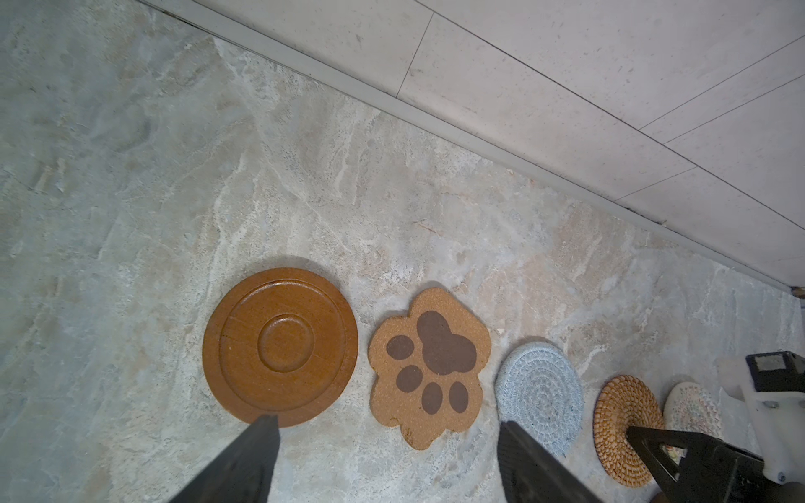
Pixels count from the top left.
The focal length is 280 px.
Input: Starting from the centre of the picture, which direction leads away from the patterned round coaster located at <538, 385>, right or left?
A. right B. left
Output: B.
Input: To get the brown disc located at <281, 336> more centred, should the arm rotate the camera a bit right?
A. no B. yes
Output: A.
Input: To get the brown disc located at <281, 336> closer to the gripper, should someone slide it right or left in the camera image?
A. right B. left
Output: A.
